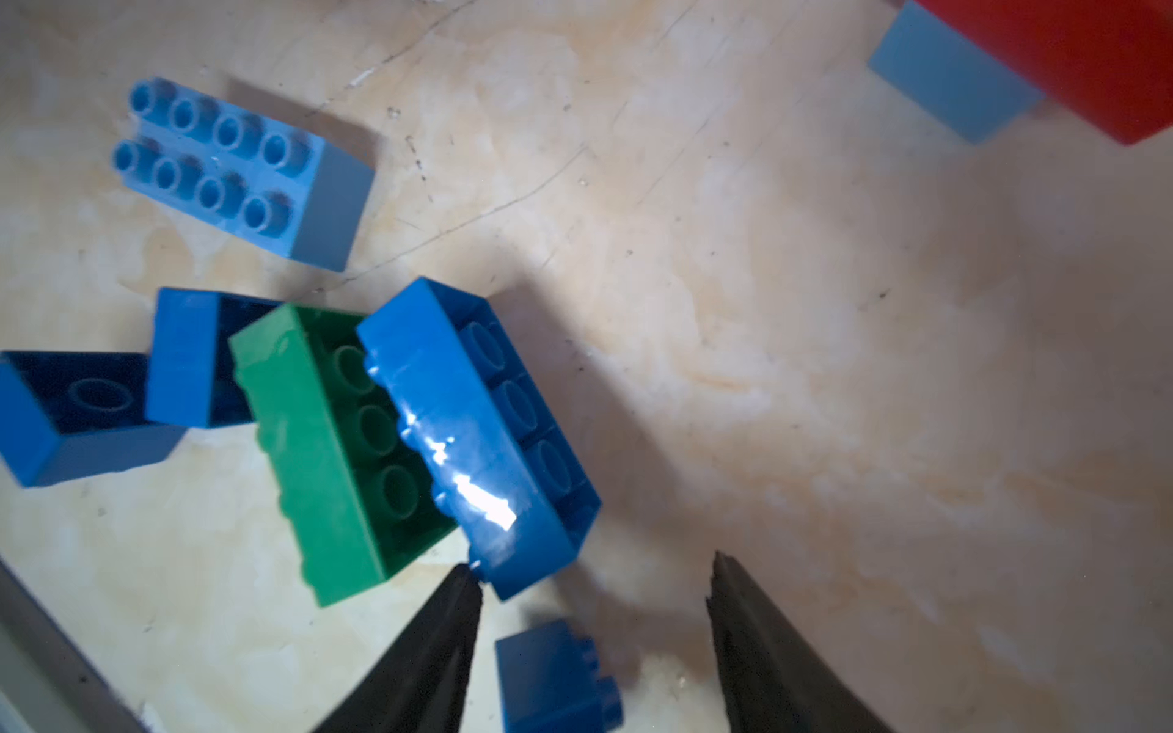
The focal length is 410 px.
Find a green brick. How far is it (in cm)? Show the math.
Location: (356, 482)
Opposite edges: (273, 311), (391, 576)
Apparent size = √((391 − 273)² + (576 − 311)²) = 290 px
Physical size ≈ 6.4 cm
Depth = focal length × physical size / apparent size = 410 × 6.4 / 290 = 9.0 cm
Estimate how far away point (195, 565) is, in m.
0.14
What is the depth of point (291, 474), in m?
0.10
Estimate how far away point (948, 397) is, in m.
0.10
